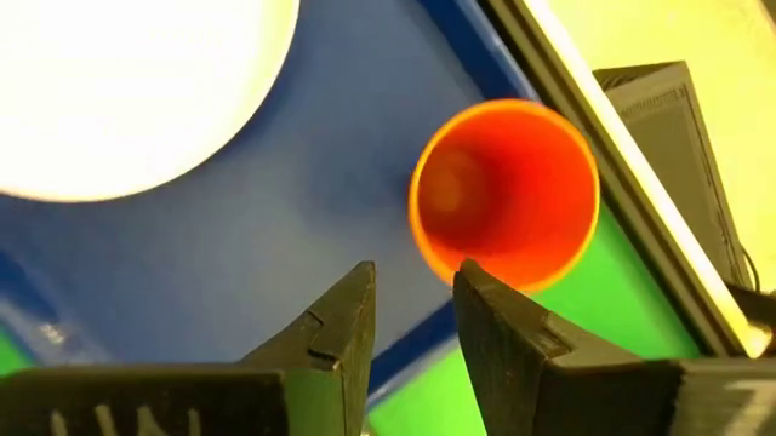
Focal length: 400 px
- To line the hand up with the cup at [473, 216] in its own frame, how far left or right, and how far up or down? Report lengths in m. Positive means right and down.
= 0.044, 0.032
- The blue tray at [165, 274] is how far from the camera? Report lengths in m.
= 0.259
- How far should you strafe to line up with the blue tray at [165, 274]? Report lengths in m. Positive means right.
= -0.156
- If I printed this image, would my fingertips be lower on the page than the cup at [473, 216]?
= Yes.
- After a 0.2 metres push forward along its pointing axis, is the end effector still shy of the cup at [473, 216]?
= No.
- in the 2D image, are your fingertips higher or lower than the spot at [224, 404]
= Higher.
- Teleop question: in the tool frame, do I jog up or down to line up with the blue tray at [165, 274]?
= down
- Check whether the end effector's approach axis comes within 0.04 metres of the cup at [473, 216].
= No.
